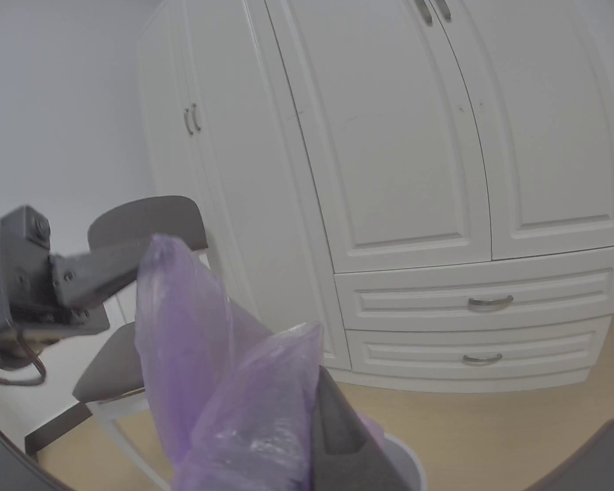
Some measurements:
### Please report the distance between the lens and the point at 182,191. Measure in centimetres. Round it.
83 centimetres

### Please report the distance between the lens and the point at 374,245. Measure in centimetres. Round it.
56 centimetres

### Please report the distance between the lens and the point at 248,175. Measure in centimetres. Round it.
66 centimetres

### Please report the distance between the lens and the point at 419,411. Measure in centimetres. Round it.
55 centimetres

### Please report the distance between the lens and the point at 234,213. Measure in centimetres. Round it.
73 centimetres

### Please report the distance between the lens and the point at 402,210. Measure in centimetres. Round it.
50 centimetres

